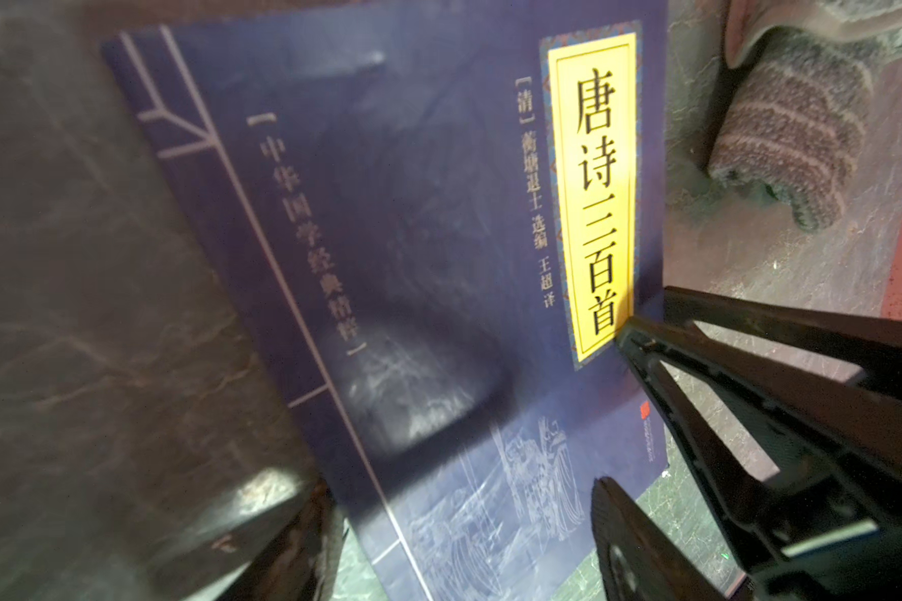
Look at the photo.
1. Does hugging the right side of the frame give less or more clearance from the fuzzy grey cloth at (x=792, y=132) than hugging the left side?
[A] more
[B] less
[B]
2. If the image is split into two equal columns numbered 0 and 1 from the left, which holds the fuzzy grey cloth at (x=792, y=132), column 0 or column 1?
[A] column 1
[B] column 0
[A]
